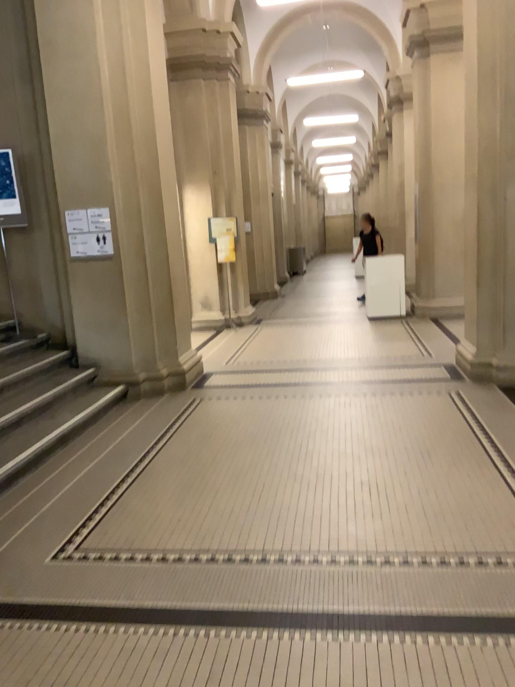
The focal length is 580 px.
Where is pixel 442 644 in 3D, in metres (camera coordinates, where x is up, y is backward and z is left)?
(-1.08, -2.05, -0.65)

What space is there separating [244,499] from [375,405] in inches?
75.2

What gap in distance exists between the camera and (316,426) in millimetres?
4395

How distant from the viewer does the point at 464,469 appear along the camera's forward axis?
345 centimetres

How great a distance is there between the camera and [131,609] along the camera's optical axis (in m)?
2.34

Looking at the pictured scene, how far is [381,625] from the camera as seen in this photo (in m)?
2.17

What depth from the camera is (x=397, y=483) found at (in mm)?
3336

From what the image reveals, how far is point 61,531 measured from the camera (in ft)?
9.96

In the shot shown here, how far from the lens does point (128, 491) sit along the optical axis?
347cm

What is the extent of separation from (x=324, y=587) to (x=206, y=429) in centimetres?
220

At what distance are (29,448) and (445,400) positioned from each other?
3.27m

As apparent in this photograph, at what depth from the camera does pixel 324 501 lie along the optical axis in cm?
318

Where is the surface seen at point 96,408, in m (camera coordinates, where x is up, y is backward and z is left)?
(-0.56, -4.89, 1.38)

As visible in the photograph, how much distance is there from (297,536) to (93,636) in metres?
1.05

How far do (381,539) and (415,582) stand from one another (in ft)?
1.20

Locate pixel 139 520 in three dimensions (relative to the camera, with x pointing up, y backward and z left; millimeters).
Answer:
(-963, -3096, 640)

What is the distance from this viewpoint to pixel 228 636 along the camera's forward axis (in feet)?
7.11
